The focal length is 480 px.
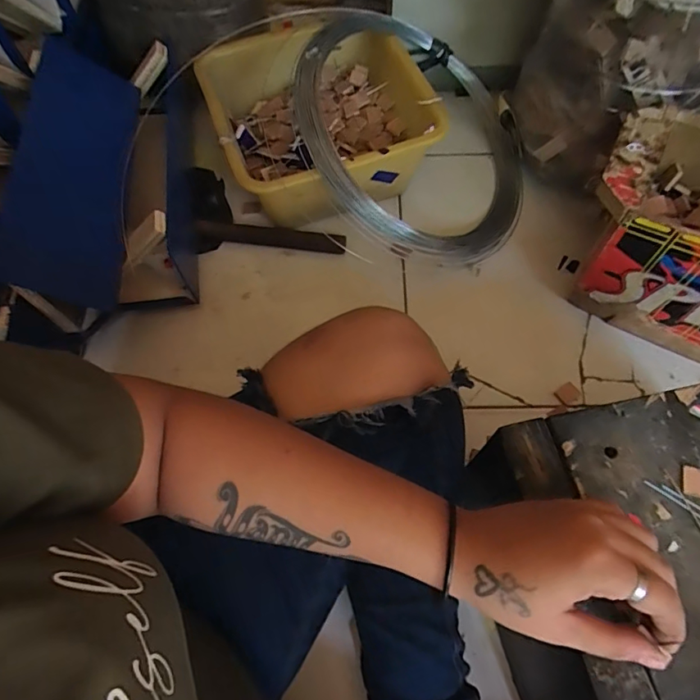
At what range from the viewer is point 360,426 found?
0.369m

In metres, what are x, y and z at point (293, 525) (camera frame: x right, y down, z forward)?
(-0.032, 0.101, 0.277)

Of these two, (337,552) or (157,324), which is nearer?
(337,552)

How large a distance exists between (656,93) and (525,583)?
55.5 centimetres

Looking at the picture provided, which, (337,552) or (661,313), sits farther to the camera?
(661,313)

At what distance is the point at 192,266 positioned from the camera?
0.622m

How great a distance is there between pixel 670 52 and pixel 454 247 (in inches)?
11.68

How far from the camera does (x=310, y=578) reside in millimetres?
357

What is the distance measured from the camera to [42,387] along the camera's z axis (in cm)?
21.5

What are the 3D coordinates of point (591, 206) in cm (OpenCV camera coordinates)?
(32.8, -19.6, 65.3)

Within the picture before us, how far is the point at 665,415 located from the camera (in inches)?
13.08

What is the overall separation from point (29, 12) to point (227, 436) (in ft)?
2.007

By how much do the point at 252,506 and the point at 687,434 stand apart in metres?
0.291

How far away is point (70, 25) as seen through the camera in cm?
65.3

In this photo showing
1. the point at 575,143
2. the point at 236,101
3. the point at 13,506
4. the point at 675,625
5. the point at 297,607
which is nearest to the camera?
the point at 13,506

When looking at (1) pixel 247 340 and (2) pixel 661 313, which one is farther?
(1) pixel 247 340

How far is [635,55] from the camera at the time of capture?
0.495m

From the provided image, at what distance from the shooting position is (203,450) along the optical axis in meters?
0.274

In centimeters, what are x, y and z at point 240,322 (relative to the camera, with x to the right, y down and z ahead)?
(-14.2, -3.6, 62.4)

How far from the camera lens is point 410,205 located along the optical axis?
691 millimetres

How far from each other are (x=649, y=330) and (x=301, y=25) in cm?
58.8

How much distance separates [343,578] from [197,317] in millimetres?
365

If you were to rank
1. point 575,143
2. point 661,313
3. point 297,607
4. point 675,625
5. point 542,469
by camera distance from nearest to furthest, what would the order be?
point 675,625
point 542,469
point 297,607
point 661,313
point 575,143
